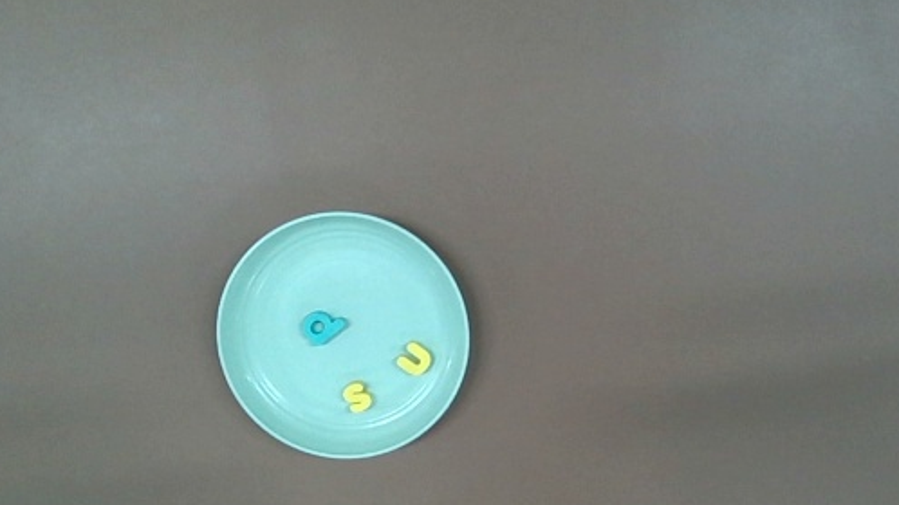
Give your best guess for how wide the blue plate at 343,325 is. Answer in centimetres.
Looks like 19.9 cm.

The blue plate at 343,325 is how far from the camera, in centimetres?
Its depth is about 56.4 cm.

